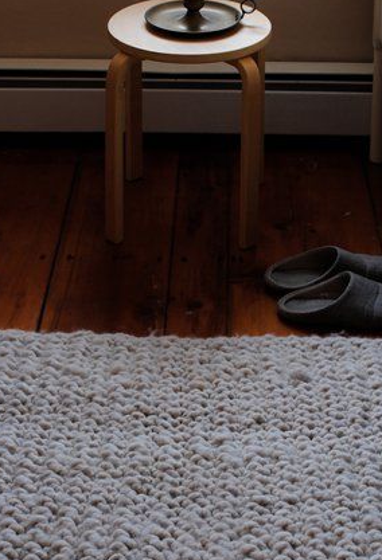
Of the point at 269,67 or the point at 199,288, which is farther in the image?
the point at 269,67

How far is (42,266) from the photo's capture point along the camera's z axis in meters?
2.47

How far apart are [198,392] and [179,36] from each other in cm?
74

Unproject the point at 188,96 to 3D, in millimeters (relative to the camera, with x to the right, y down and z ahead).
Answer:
(-4, -427, 2994)

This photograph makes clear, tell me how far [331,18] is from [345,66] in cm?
11

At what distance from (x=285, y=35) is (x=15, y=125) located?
2.17ft

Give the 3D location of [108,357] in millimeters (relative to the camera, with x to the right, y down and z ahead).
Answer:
(-137, 130, 2144)

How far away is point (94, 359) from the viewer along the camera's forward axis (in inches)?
84.1

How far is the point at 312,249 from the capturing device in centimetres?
252

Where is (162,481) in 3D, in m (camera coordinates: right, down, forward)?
(-0.04, 0.29, 1.84)

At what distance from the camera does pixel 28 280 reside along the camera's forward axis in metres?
2.42

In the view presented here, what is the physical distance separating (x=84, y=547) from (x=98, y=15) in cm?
159

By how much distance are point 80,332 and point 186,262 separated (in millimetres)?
345

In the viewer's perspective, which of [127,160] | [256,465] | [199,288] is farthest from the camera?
[127,160]

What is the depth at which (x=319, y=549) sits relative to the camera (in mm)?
1697

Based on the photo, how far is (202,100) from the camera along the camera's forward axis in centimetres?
300

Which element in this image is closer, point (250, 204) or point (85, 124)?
point (250, 204)

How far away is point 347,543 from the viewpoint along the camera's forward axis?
1705mm

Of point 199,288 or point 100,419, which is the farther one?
point 199,288

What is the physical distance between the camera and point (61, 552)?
1698mm

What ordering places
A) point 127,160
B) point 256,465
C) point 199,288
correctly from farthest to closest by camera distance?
point 127,160
point 199,288
point 256,465

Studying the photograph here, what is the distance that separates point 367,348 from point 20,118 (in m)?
1.20

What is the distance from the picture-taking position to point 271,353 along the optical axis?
2.15 m
